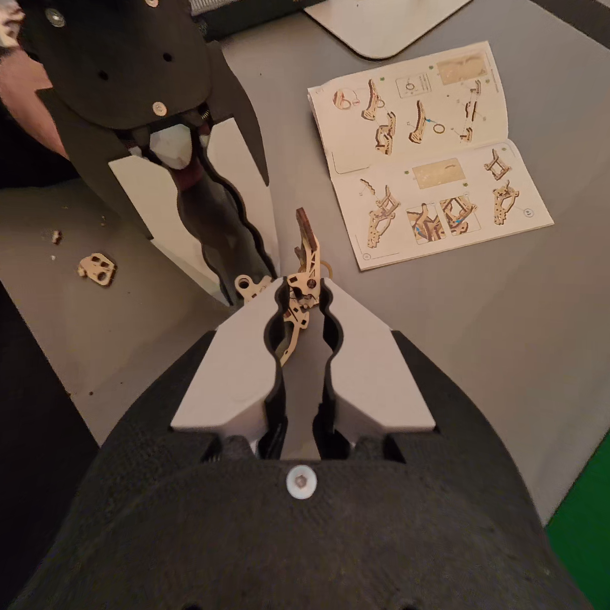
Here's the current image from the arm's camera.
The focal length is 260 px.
Prompt: Which object lies further away from the lens, point (105, 165) or point (450, 339)?
Options: point (105, 165) | point (450, 339)
Response: point (450, 339)

Prompt: I'm trying to tell which is farther from the camera, point (79, 49) or point (606, 214).
Options: point (606, 214) | point (79, 49)
Response: point (606, 214)

Prompt: 8.4 centimeters: is point (300, 338) farther than that from the camera?
Options: No | Yes
Response: Yes

Prompt: For this image, determine the depth of point (533, 301).
Options: 20 centimeters | 11 centimeters | 7 centimeters
Response: 20 centimeters

Prompt: Judging from the image, how far is point (105, 165) from point (606, 214)?
Options: 36 centimeters | 71 centimeters
Response: 36 centimeters

Prompt: the depth at point (454, 439)?
Options: 3 centimeters | 6 centimeters
Response: 6 centimeters

Prompt: What distance separates point (533, 301) from point (450, 339)?
Options: 7 centimeters | 5 centimeters
Response: 7 centimeters

